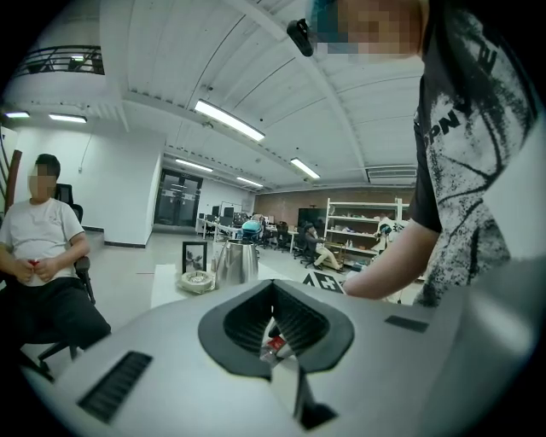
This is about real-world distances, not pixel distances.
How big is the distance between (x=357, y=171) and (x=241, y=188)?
458.8 centimetres

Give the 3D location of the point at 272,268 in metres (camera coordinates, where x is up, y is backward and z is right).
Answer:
(-1.188, -2.864, 0.013)

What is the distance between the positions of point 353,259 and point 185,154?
614.8 cm

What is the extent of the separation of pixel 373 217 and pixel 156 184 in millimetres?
6969

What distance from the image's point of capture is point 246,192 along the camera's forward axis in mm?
5734

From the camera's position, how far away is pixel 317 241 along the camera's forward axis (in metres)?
3.015

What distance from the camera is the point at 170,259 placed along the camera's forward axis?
224.3cm

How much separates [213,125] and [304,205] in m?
3.914

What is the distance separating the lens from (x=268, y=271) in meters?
0.709

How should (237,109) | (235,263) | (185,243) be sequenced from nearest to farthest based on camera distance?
(235,263) < (185,243) < (237,109)

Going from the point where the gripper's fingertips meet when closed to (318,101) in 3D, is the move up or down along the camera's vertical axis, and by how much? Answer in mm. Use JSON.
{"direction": "up", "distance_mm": 1782}

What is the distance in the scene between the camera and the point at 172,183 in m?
4.551

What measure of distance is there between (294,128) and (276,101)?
2.318 feet

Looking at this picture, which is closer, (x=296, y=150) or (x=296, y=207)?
(x=296, y=150)

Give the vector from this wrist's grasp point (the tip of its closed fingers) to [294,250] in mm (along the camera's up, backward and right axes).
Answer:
(-1186, -4559, 840)

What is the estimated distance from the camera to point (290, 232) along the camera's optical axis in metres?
4.555

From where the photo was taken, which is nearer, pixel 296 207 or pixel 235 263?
pixel 235 263

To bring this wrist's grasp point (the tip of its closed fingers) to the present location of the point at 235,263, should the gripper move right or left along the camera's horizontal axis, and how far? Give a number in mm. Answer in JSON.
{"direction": "left", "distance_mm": 122}

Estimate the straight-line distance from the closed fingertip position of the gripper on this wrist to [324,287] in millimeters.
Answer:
124

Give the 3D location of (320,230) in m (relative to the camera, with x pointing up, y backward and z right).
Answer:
(-0.459, -4.179, 1.633)

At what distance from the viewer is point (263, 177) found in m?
5.190

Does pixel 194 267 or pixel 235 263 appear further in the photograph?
pixel 194 267

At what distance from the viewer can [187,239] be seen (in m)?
4.061

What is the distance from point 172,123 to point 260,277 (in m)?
3.451

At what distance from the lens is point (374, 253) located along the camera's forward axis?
2792 mm

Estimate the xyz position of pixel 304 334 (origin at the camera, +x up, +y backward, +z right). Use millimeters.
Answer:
(-77, -66, 21)

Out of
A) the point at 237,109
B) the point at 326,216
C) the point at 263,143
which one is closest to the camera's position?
the point at 237,109
